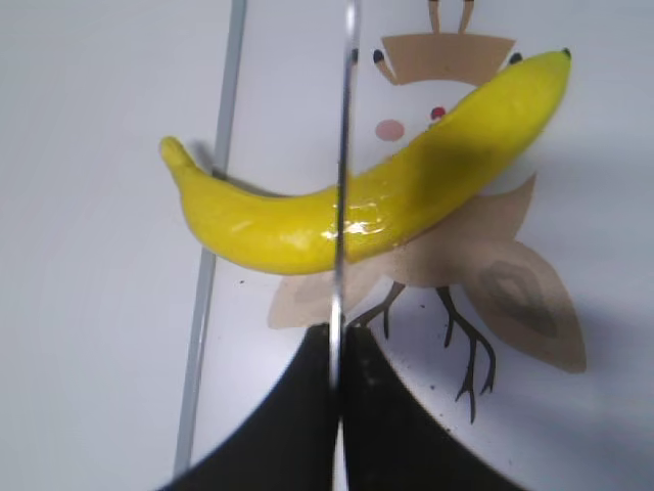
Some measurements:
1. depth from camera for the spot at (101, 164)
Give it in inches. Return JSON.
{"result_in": 10.4}
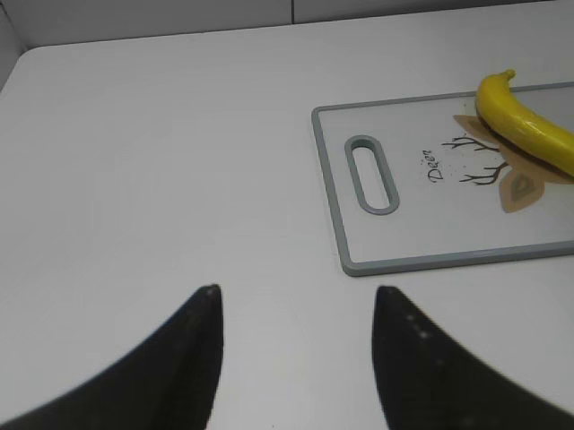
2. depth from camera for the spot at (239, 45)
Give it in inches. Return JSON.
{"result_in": 24.5}
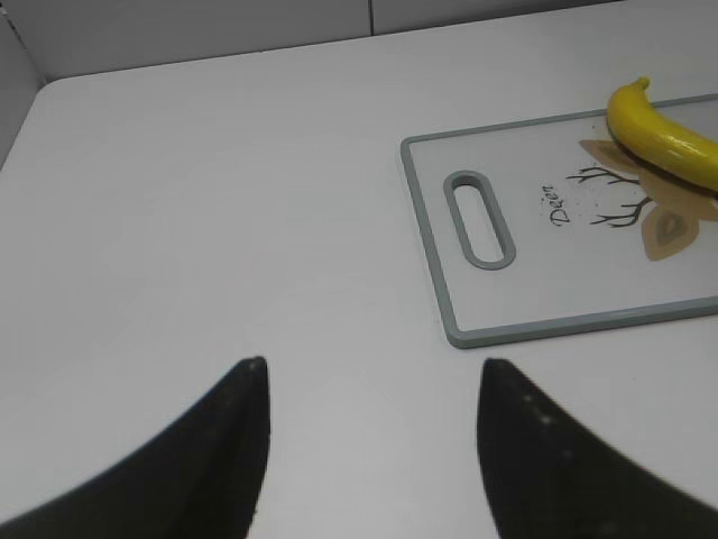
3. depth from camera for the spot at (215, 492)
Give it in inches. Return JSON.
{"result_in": 3.4}
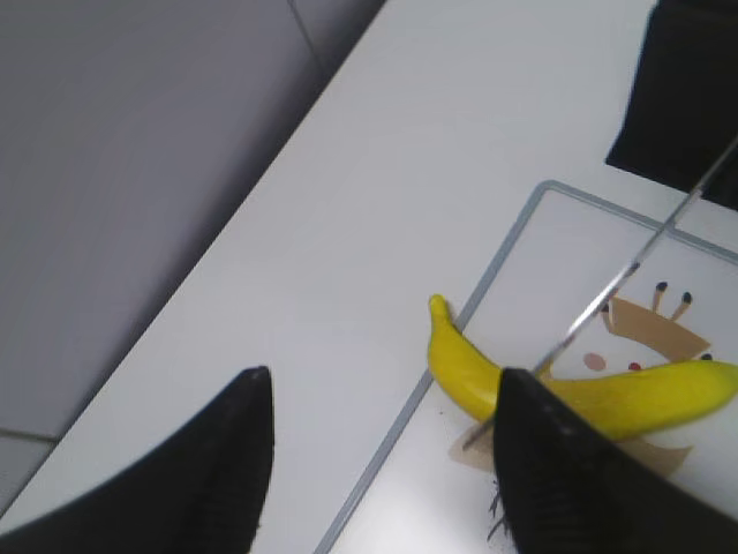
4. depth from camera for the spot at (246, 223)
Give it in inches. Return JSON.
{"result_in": 17.9}
